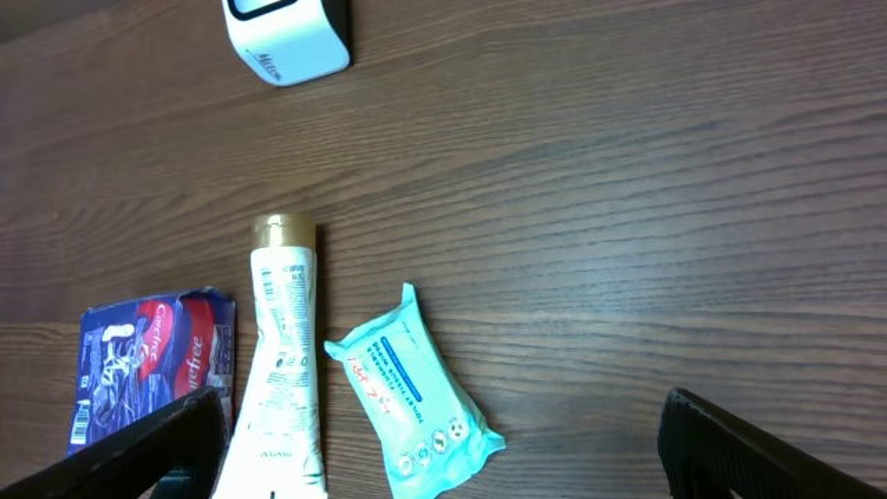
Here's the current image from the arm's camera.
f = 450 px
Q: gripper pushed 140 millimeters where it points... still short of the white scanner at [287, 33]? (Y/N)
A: Y
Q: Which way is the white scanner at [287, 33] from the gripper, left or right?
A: left
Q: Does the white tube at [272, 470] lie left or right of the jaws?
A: left
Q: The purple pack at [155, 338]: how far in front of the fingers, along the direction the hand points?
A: 19.6 centimeters
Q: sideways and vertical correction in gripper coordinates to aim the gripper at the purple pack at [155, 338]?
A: 20.9 centimeters left, then 12.5 centimeters down
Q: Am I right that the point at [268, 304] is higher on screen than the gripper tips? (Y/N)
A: Y
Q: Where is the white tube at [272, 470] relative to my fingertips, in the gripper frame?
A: 11.6 centimeters left, then 19.7 centimeters down, then 14.4 centimeters forward
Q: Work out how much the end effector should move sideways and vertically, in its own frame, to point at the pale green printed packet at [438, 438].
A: 0.1 centimeters left, then 15.3 centimeters down
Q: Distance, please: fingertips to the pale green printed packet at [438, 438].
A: 20.2 centimeters
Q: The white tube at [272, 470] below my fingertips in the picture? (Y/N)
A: Y
